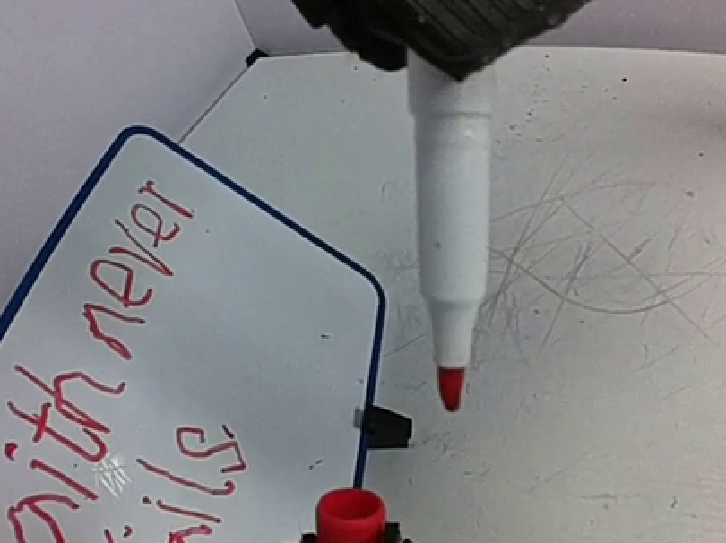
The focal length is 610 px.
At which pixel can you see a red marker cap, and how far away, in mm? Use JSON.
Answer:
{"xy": [348, 536], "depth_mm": 87}

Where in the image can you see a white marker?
(450, 192)

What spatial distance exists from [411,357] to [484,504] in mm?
119

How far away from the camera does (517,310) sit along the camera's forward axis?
1.359 ft

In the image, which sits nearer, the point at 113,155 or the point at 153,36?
the point at 113,155

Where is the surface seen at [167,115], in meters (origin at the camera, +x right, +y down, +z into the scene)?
(-0.247, -0.196, 0.727)

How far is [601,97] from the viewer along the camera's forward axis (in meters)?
0.55

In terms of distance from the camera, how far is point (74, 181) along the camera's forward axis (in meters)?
0.63

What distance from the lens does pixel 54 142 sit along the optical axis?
59.8cm

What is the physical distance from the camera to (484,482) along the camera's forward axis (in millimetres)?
338

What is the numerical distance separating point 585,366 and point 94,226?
0.993ft

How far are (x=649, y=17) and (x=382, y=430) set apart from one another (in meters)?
0.53

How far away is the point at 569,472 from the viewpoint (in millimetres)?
325

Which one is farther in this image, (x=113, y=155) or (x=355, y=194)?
(x=355, y=194)

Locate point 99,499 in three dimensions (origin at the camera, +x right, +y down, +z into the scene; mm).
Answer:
(-113, 98, 233)

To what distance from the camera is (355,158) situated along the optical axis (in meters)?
0.60

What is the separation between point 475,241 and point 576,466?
305mm

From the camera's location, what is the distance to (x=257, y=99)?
0.74 m

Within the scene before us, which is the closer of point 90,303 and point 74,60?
point 90,303
